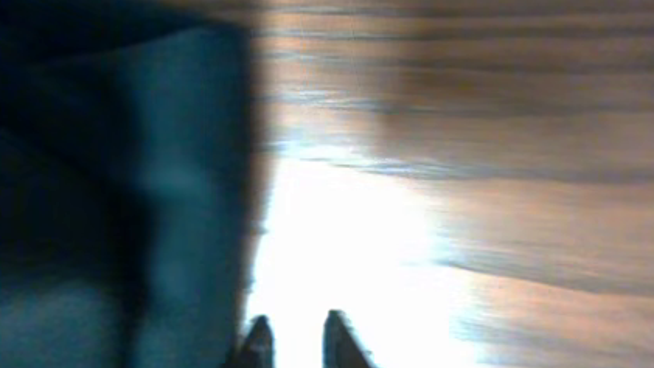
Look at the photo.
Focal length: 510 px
Could you estimate how far the spot at (103, 297) is from the camera in inches? -> 6 in
Guess how far the spot at (418, 59) is from the lens. (in inches) -> 5 in
How far into the scene is the spot at (289, 90), counting from the camera in inches? -> 5 in
Estimate the camera's range to the spot at (591, 252). (in inches) -> 5 in
